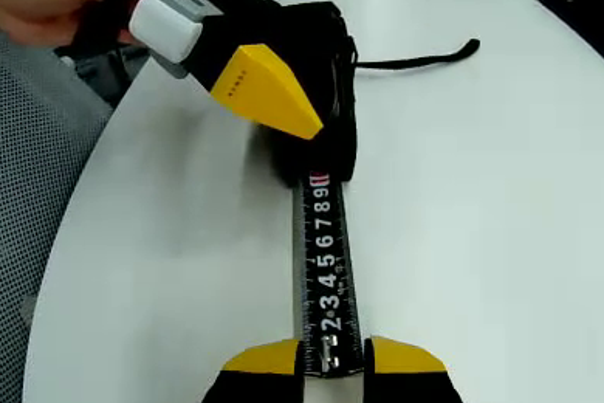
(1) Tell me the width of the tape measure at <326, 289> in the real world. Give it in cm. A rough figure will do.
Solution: approx. 2 cm
